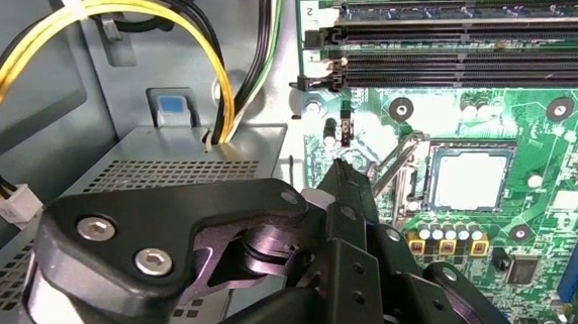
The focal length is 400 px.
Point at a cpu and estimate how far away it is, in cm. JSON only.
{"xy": [471, 179], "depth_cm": 20.9}
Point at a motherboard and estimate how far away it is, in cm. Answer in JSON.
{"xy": [560, 145], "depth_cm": 20.1}
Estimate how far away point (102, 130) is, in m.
0.22
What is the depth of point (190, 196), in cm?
9.3
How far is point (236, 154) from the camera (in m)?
0.19
